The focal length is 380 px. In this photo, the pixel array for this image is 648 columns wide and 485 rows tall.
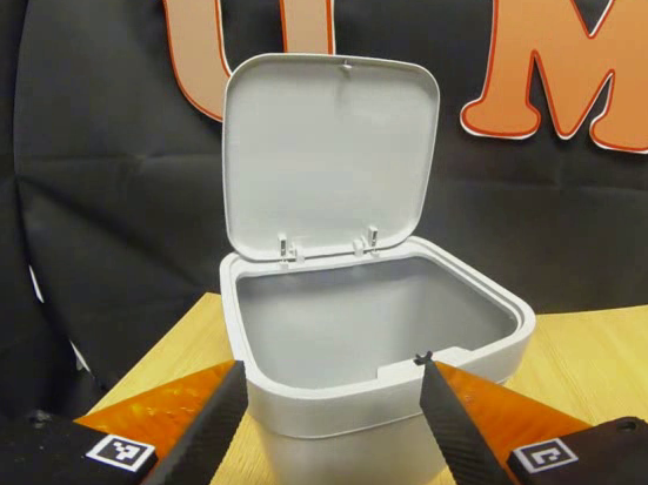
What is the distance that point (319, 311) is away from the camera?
425 millimetres

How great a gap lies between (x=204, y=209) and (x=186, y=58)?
0.966 ft

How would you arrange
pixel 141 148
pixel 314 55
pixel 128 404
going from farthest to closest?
pixel 141 148
pixel 314 55
pixel 128 404

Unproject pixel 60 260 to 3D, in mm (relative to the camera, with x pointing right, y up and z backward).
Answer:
(-550, -64, -655)

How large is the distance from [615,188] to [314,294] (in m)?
0.537

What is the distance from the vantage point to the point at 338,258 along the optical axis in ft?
1.287

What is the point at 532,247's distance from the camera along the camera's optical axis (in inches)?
23.20

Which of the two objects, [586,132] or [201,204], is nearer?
[586,132]

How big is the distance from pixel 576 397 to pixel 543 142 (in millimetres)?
471

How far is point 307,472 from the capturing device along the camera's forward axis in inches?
9.28

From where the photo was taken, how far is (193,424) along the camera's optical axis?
98 mm

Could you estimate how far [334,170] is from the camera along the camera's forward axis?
344mm

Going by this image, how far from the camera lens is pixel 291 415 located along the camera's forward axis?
19.6 cm

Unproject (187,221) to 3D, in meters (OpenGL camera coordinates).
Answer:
(-0.248, 0.038, -0.655)

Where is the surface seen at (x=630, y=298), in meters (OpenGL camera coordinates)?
(0.679, -0.177, -0.633)

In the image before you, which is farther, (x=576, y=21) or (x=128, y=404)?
(x=576, y=21)

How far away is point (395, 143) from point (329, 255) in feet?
0.475

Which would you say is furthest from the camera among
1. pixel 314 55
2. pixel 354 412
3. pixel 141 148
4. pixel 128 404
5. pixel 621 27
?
pixel 141 148

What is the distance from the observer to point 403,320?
46.3 centimetres

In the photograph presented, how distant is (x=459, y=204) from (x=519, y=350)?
14.62 inches

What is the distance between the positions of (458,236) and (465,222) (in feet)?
0.102

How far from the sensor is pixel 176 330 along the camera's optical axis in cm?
68.8

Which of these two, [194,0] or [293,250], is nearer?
[293,250]
